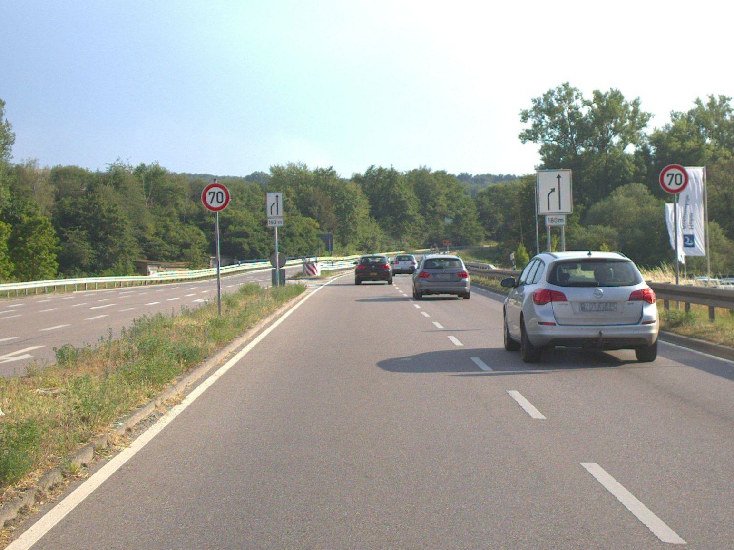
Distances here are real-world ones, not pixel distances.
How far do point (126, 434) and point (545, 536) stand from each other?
4998 millimetres

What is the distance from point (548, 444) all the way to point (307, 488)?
305 centimetres

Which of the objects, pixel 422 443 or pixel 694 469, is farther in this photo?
pixel 422 443

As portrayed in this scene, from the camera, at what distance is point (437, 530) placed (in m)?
8.98

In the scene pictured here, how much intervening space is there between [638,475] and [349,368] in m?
10.5

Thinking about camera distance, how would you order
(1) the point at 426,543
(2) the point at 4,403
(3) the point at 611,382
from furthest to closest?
1. (3) the point at 611,382
2. (2) the point at 4,403
3. (1) the point at 426,543

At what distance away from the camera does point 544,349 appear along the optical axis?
20.7 metres

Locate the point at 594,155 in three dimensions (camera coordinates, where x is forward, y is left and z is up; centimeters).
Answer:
(5868, -819, 430)

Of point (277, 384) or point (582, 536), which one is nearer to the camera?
point (582, 536)

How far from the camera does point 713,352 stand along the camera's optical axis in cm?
2422

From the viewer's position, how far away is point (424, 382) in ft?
62.8

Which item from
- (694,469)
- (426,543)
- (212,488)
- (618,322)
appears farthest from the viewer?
(618,322)

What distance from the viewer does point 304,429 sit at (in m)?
14.2

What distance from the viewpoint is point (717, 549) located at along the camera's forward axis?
838 cm

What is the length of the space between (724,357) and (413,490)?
1323cm

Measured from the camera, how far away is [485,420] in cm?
1480

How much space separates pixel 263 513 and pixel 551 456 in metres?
3.24

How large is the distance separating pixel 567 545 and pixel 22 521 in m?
2.97

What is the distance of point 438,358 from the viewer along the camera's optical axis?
2331 cm

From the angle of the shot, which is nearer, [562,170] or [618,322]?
[618,322]

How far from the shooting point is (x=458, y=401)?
54.6 ft

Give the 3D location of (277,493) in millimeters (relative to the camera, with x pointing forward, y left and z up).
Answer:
(10386, 571, -1381)

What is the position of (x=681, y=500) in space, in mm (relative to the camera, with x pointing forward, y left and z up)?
(9995, -1931, -1376)
